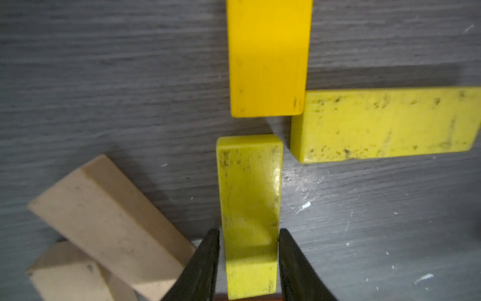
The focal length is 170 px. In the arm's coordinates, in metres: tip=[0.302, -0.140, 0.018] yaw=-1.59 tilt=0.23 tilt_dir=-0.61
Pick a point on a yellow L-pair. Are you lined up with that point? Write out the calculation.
Yellow L-pair: at (348, 124)
Going straight down, the gripper lands at: (244, 239)
Error right in the picture ≈ 0.042 m
Error up in the picture ≈ 0.063 m
Picture right, in the arm's axes = (cos(yaw), sin(yaw)) = (cos(-1.59), sin(-1.59)) = (-0.019, -1.000)
Picture up, in the arm's axes = (-sin(yaw), cos(yaw)) = (1.000, -0.019)
Move = error right · picture right + error up · picture up = 0.042 · (-0.019, -1.000) + 0.063 · (1.000, -0.019) = (0.062, -0.043) m
New position = tip + move = (0.302, -0.140) + (0.062, -0.043) = (0.364, -0.183) m
Length of the move = √(0.062² + (-0.043)²) = 0.075 m
Lined up (within 0.02 m)? 0.075 ≥ 0.02, so no
